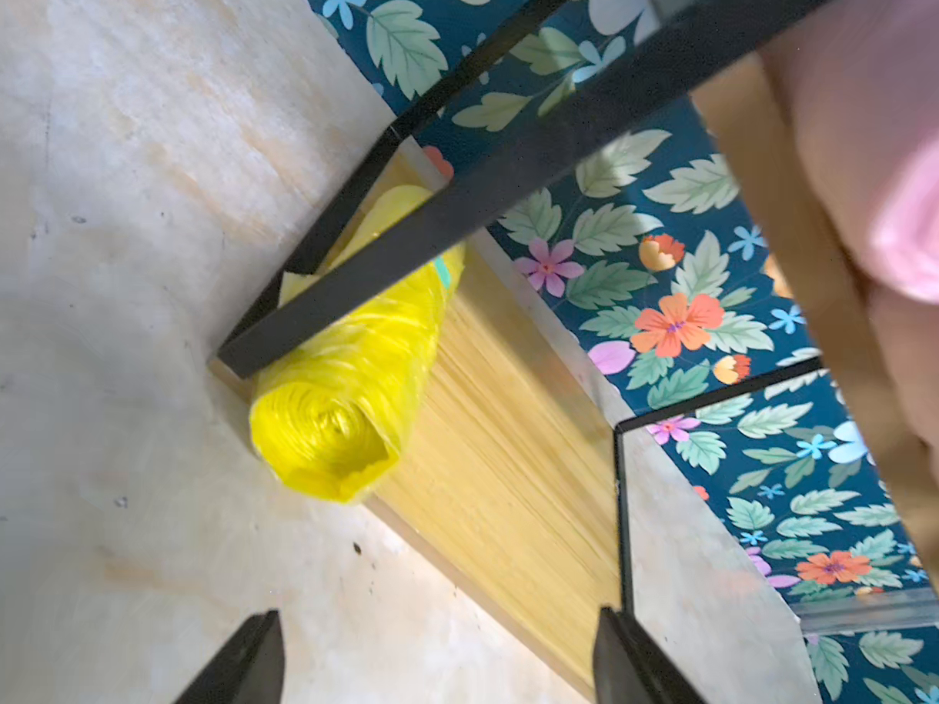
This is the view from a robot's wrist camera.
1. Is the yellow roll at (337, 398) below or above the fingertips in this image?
above
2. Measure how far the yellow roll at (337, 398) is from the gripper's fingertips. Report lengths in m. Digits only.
0.072
